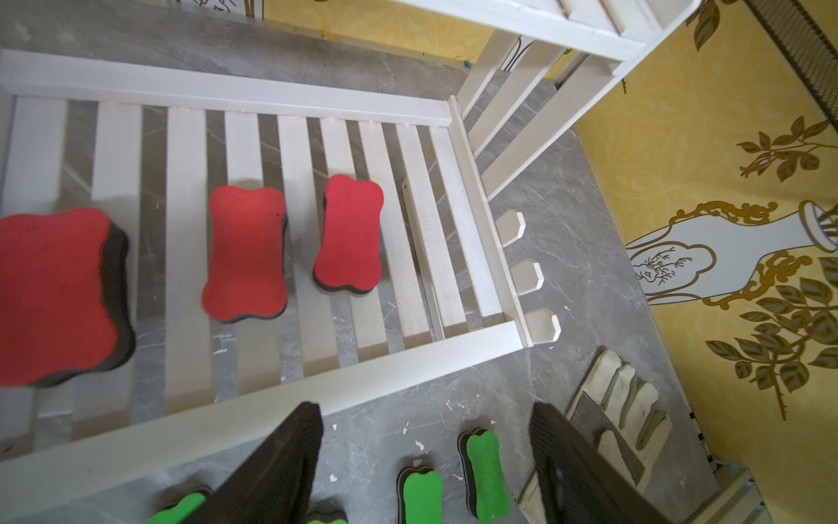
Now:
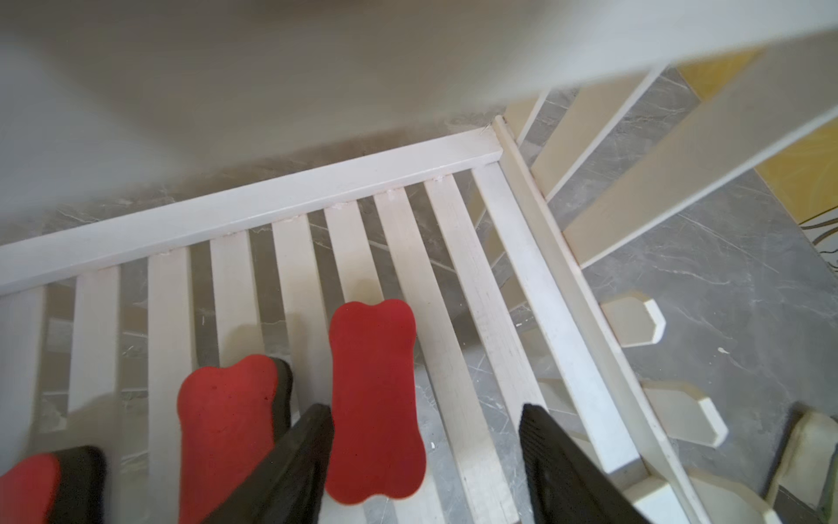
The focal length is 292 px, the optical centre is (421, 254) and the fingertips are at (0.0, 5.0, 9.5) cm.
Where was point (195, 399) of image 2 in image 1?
[223, 202]
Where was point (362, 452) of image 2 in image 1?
[340, 260]
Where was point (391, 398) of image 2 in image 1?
[363, 235]
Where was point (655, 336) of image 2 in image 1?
[519, 232]
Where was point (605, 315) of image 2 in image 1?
[496, 226]
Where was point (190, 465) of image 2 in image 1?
[219, 241]
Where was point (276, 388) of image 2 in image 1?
[283, 212]
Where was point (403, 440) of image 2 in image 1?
[369, 259]
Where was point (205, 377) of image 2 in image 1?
[231, 191]
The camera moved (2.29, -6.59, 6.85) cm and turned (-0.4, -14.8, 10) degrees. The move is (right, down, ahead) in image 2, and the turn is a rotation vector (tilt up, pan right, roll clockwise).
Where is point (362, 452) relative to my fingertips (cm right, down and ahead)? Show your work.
Match in image 1: (340, 260)
Lens distortion: small
Without the rotation = (340, 260) rotated by (0.4, 14.8, -10) degrees = (419, 265)
Parallax in y = 265 - 452 = -187 px
Pixels from centre = 265 - 254 = 11 px
Depth = (focal length · move down - pixels from centre · move ahead) / parallax = (292 · (-6.59) - 11 · 6.85) / (-187) = (-1924.28 - 75.35) / (-187) = -1999.63 / (-187) = 10.7 cm
Right of the camera ≈ -2.2 cm
Down from the camera ≈ 6.8 cm
From the fingertips = (right, down, depth) - fingertips = (-2.2, 6.8, 10.7) - (0.0, 5.0, 9.5) = (-2.2, 1.8, 1.2) cm
Would closing now pinch that exact spot? no
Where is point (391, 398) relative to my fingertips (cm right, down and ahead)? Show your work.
Match in image 1: (363, 235)
Lens distortion: small
Without the rotation = (363, 235) rotated by (0.4, 14.8, -10) degrees = (436, 237)
Parallax in y = 237 - 398 = -161 px
Pixels from centre = 237 - 254 = -17 px
Depth = (focal length · move down - pixels from centre · move ahead) / parallax = (292 · (-6.59) - (-17) · 6.85) / (-161) = (-1924.28 - (-116.45)) / (-161) = -1807.83 / (-161) = 11.2 cm
Right of the camera ≈ -1.1 cm
Down from the camera ≈ 5.2 cm
From the fingertips = (right, down, depth) - fingertips = (-1.1, 5.2, 11.2) - (0.0, 5.0, 9.5) = (-1.1, 0.2, 1.7) cm
Would closing now pinch that exact spot? maybe
